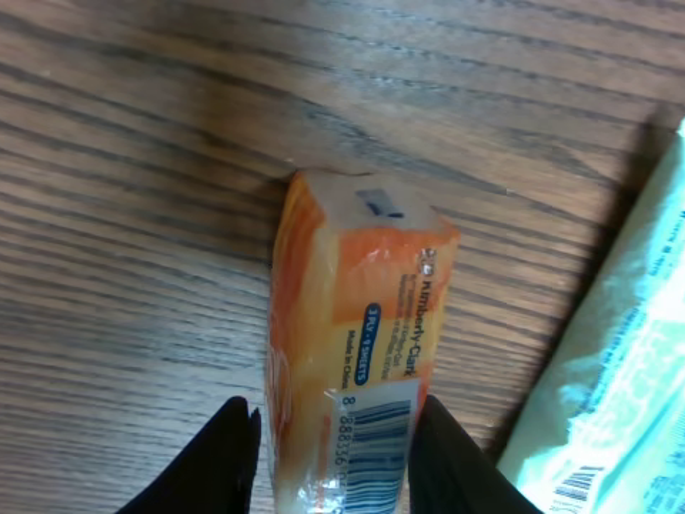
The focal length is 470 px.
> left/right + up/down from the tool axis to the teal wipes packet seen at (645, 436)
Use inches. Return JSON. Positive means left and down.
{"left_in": -3.6, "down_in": 1.2}
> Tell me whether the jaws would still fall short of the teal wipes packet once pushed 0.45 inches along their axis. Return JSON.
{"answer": true}
